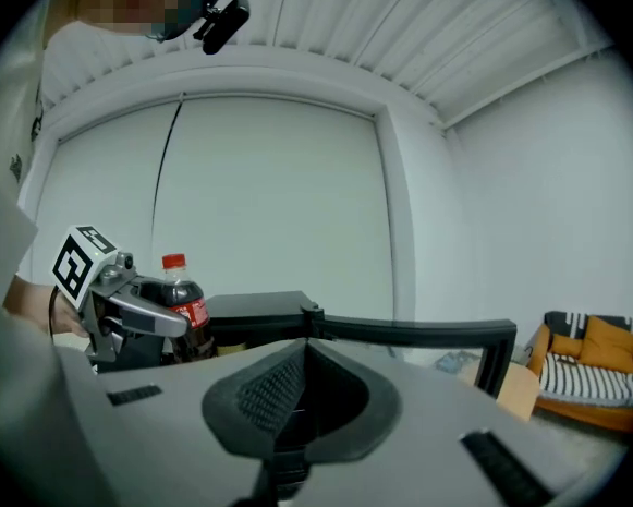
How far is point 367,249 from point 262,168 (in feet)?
3.16

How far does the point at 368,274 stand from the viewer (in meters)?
1.23

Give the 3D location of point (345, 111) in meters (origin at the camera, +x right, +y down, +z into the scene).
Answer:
(0.293, -1.346, 1.289)

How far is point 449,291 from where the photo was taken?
4.098ft

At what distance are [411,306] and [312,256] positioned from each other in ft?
2.77

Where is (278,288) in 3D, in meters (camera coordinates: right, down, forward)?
(-0.240, 0.220, 1.005)

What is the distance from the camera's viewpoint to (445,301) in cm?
122.2

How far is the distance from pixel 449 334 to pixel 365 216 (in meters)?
1.14

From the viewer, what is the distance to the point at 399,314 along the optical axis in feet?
4.03

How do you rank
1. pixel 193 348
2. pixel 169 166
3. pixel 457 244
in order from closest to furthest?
pixel 193 348
pixel 169 166
pixel 457 244

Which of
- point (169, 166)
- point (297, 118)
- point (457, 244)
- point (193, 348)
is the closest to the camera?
point (193, 348)

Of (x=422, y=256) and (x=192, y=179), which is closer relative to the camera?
(x=192, y=179)

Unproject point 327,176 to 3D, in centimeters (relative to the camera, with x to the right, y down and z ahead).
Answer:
(8.5, -58.1, 117.5)

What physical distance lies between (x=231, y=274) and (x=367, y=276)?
95.8 centimetres

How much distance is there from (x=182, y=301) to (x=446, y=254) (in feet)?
5.60

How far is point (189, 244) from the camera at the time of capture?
2.782 ft

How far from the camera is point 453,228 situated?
1.33 metres

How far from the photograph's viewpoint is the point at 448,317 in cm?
123.8

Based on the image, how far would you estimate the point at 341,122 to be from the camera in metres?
1.27

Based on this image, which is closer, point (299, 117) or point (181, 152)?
point (181, 152)

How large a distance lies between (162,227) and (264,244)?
681 millimetres

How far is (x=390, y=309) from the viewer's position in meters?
1.28
